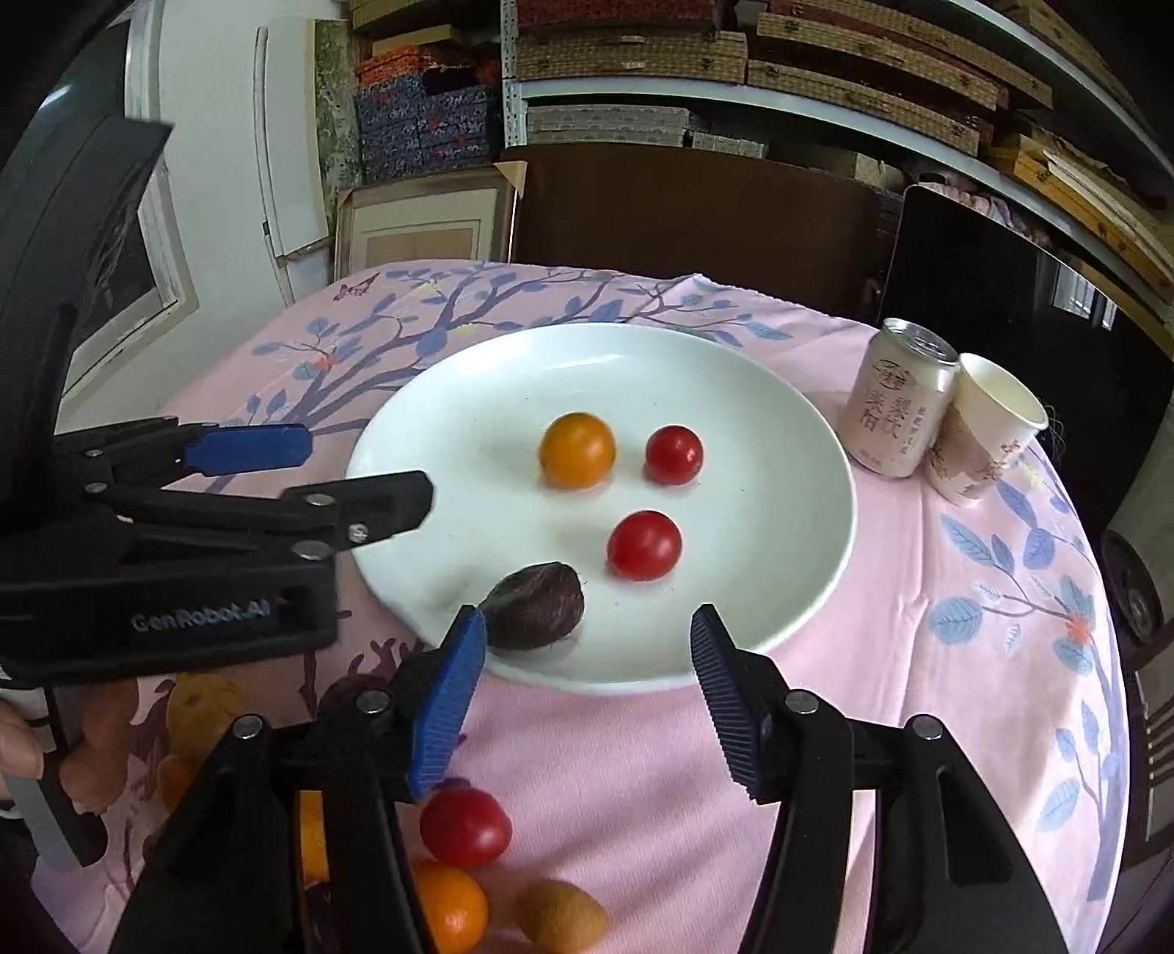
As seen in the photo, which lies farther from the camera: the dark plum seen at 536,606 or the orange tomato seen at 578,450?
orange tomato
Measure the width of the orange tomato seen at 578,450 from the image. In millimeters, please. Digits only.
38
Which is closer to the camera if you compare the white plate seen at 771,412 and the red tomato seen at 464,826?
red tomato
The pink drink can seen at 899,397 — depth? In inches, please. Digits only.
8.3
